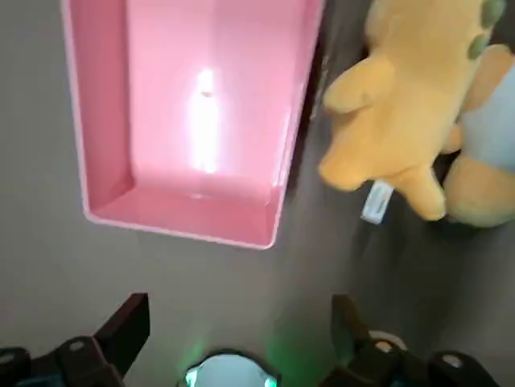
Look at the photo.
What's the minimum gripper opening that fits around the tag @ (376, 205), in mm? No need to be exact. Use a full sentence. Edge to edge, the tag @ (376, 205) spans 23 millimetres.
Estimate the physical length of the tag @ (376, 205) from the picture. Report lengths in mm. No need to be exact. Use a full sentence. Judging from the image, the tag @ (376, 205) is about 47 millimetres long.
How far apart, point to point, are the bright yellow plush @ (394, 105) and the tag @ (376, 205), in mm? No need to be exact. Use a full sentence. Measured in 3D, the distance from the bright yellow plush @ (394, 105) to the tag @ (376, 205) is 105 millimetres.
